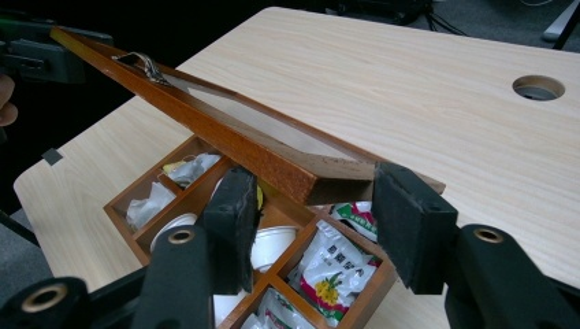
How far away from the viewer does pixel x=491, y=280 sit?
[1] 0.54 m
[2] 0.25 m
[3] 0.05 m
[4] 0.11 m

[3]

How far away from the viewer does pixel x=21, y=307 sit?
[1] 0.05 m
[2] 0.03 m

[1]

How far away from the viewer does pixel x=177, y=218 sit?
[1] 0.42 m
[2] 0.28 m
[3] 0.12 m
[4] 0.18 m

[2]

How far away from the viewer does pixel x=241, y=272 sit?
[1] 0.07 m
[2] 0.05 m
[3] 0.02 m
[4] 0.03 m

[1]

